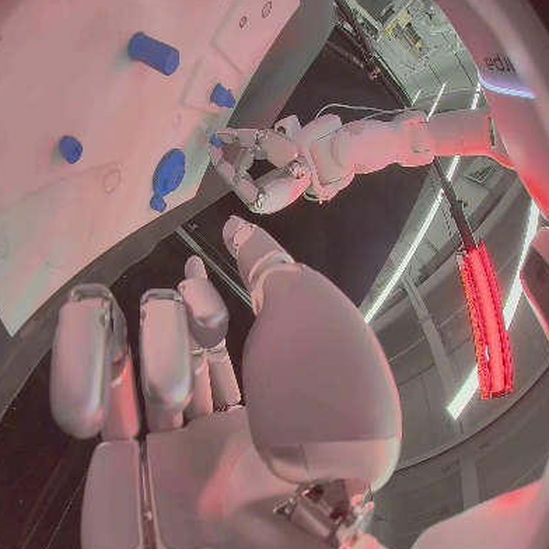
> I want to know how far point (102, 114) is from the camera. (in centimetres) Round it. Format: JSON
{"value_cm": 9}
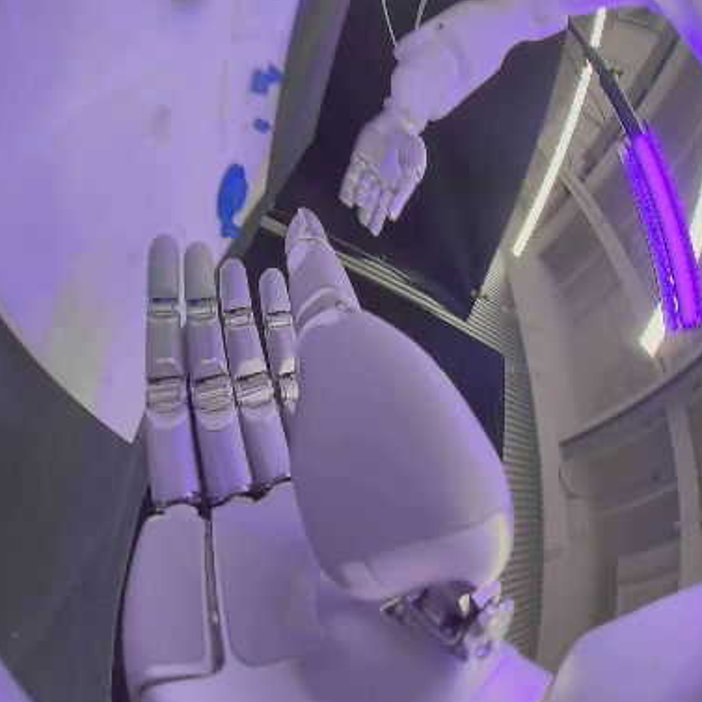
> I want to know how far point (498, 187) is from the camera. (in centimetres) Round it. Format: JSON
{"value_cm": 84}
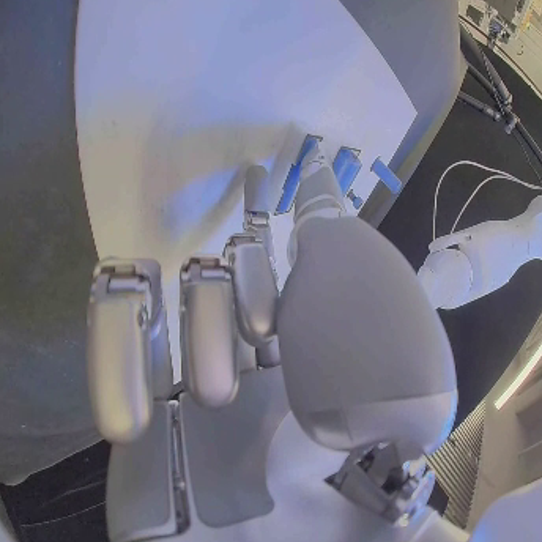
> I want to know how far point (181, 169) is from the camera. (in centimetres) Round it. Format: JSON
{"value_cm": 9}
